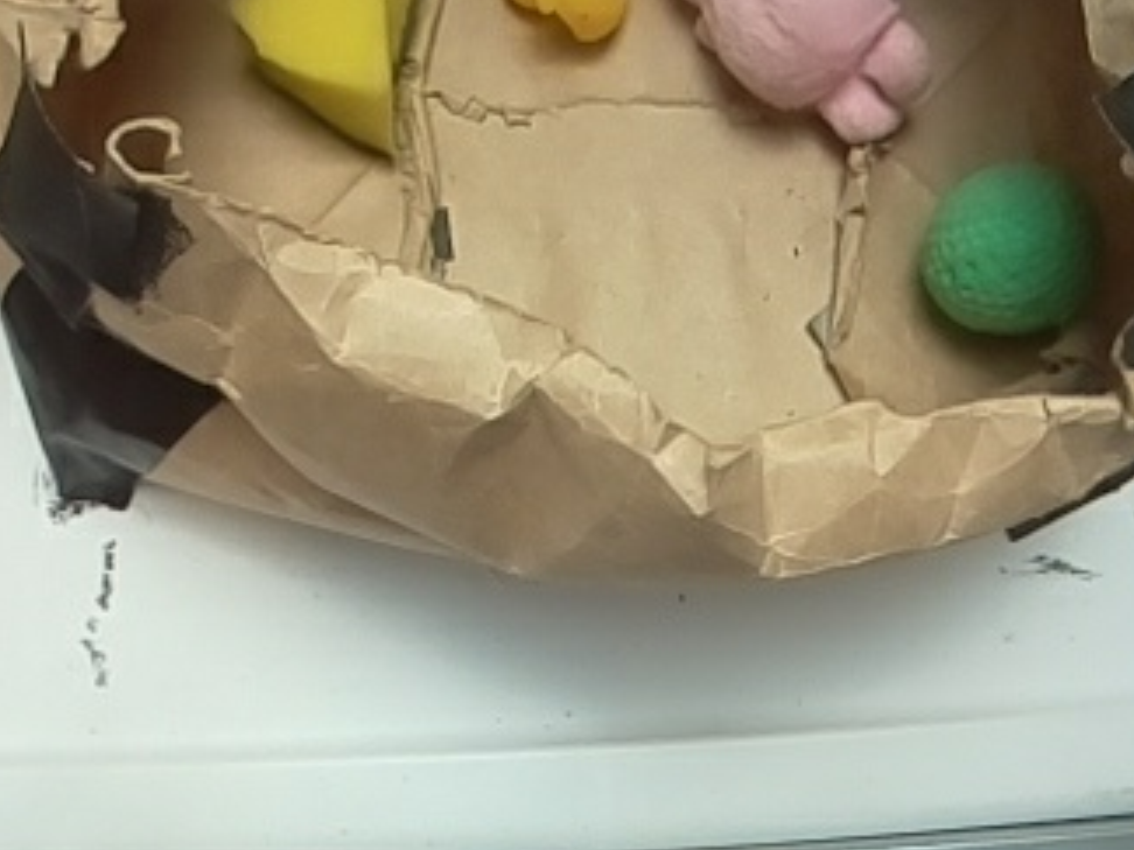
Please say whether the green ball at column 1006, row 246 is narrow enough for gripper fingers that open to 6 cm. Return a boolean.
true
answer left or right: which way must the green ball at column 1006, row 246 move to be horizontally centred in the image?
left
